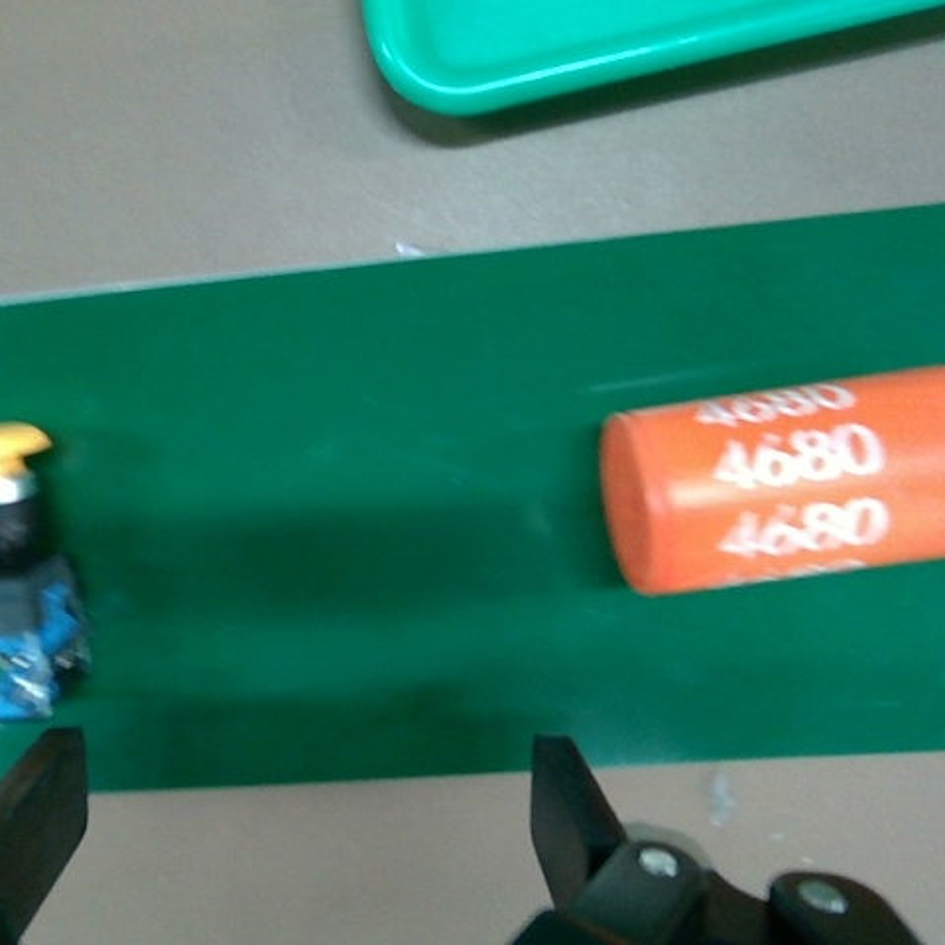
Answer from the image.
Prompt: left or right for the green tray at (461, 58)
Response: The lateral correction needed for the green tray at (461, 58) is to the right.

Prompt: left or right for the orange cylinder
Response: The lateral correction needed for the orange cylinder is to the right.

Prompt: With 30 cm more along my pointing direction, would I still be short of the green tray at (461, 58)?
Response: No

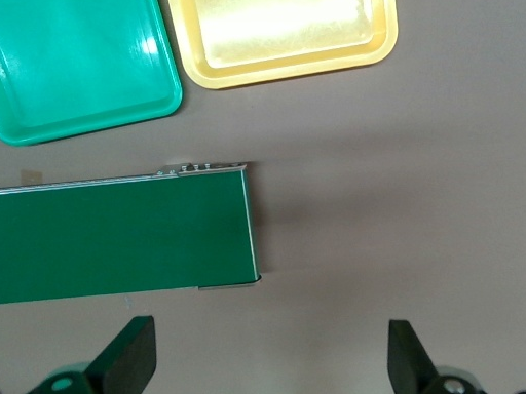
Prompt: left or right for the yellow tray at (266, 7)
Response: The lateral correction needed for the yellow tray is to the left.

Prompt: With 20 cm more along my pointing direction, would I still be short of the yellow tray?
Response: Yes

